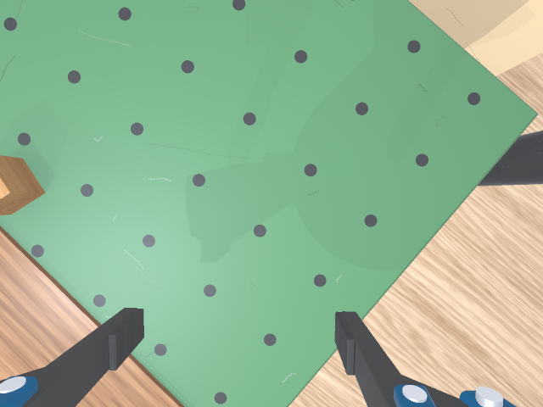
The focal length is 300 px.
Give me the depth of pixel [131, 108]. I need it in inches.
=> 6.0
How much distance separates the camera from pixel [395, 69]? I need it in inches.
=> 6.0
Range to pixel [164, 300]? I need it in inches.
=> 6.1
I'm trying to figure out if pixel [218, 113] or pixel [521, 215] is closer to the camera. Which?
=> pixel [218, 113]
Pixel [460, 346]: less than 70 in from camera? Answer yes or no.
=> Yes.
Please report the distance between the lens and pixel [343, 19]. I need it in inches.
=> 5.9
